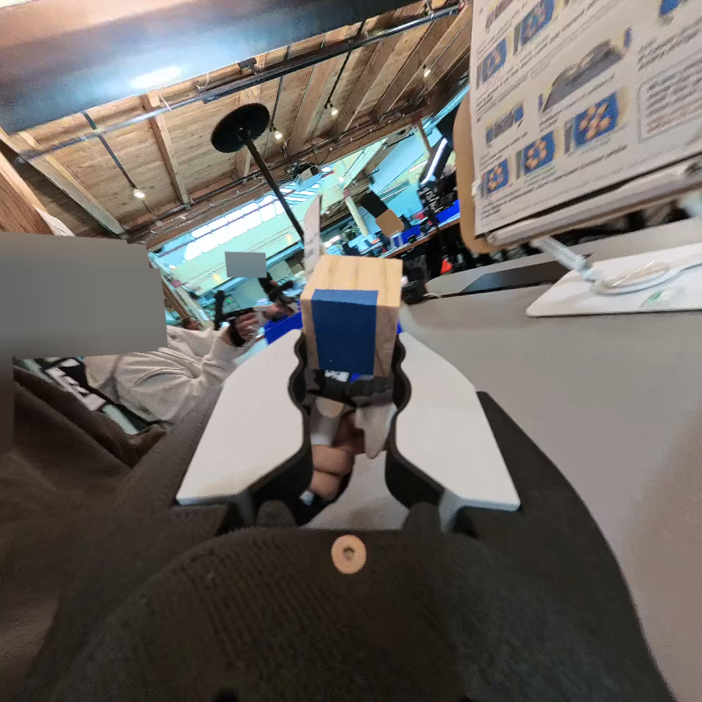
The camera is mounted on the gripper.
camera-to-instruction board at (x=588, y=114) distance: 11.9 in.
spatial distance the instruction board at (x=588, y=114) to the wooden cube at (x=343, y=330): 15.2 in.
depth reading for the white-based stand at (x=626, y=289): 14.9 in.
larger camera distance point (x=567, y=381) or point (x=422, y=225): Point (x=422, y=225).
